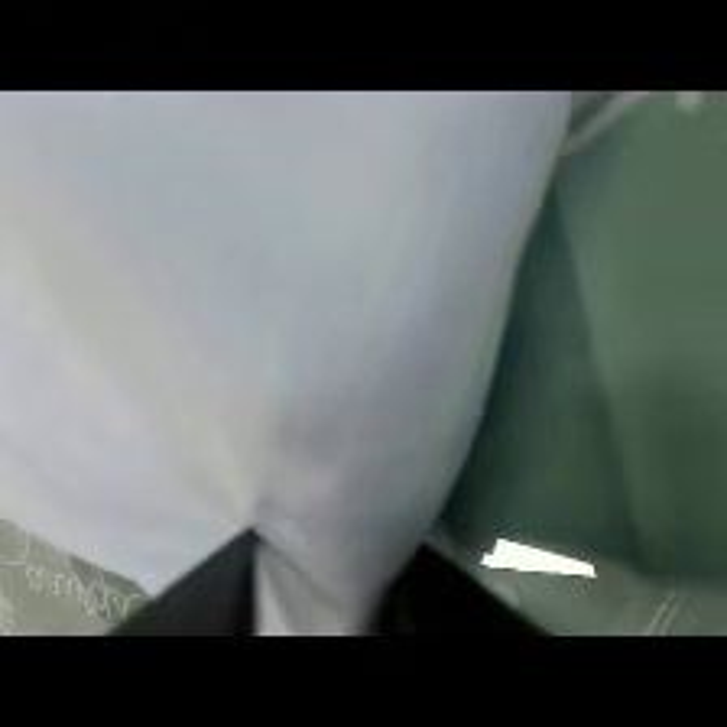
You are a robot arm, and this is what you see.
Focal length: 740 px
Is the point at 154,608 at less than 7 centimeters from the camera? No
How far back from the lens is the point at 199,605 (centimetres)? 14.2 centimeters
What's the distance between the point at 154,608 and the point at 199,605 (centimetres)? 0.9 centimeters
